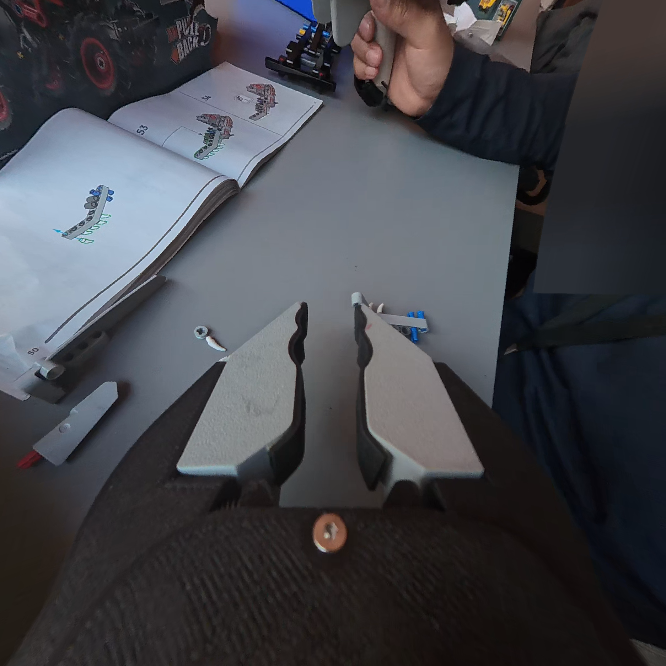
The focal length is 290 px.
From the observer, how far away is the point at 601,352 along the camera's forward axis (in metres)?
0.25

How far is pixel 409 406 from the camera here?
3.10 inches

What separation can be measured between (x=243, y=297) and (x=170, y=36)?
0.27 meters

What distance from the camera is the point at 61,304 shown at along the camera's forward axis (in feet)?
0.51

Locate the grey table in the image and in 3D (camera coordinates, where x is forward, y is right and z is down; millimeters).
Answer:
(360,220), at (256, 24, -101)

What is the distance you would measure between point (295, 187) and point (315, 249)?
0.244 ft

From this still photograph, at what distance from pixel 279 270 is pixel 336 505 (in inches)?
6.02

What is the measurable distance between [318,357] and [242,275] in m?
0.08

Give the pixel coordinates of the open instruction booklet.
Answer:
(121, 198)

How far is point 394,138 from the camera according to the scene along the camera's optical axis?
339 mm

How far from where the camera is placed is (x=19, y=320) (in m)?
0.15

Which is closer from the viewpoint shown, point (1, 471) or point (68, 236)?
point (1, 471)

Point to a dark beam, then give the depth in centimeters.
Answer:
[84, 342], 15.0 centimeters

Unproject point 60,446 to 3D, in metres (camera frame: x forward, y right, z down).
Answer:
(0.127, -0.121, 0.051)

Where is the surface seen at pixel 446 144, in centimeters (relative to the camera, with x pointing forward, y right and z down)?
(36.0, 14.2, -23.7)

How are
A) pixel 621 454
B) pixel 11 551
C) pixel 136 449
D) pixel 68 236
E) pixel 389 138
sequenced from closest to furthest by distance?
pixel 136 449 → pixel 11 551 → pixel 68 236 → pixel 621 454 → pixel 389 138

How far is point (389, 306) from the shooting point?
21.5 cm

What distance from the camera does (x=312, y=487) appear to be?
5.79 inches

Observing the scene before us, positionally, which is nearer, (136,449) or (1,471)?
(136,449)

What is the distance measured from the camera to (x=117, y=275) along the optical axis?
171 millimetres
